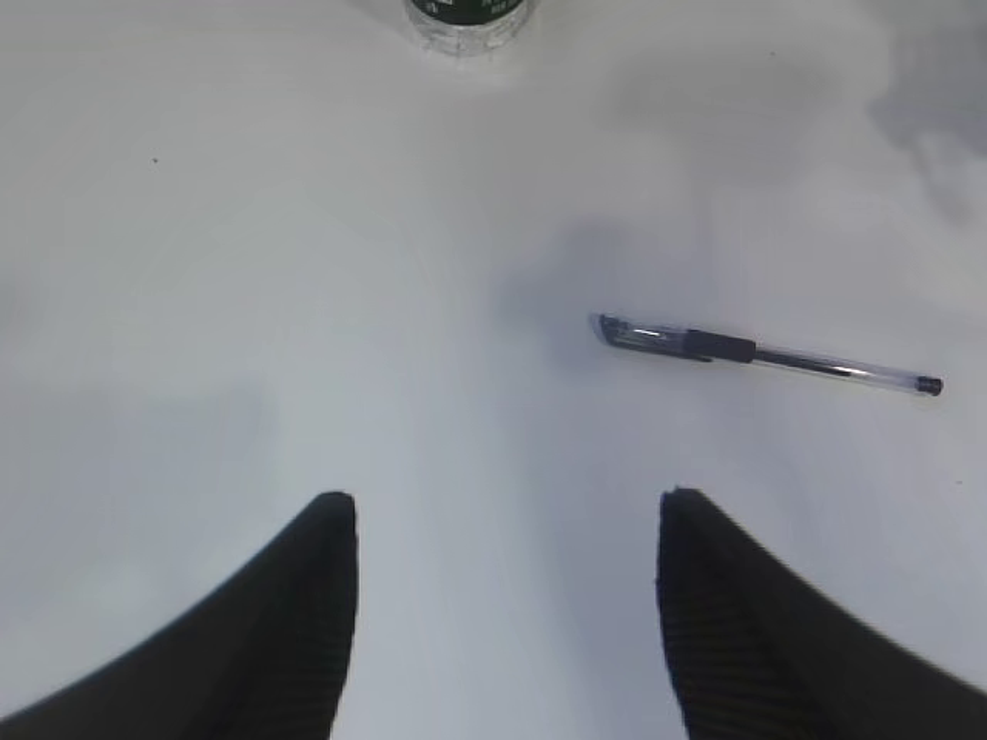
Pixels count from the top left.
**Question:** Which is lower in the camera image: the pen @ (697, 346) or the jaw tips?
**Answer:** the jaw tips

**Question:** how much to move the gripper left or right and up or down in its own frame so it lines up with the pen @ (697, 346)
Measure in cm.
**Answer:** 8.5 cm right / 4.6 cm down

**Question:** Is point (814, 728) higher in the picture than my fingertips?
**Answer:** no

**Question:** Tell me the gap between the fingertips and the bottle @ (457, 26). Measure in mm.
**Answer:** 281 mm

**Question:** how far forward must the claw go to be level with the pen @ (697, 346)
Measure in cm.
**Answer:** 20.7 cm

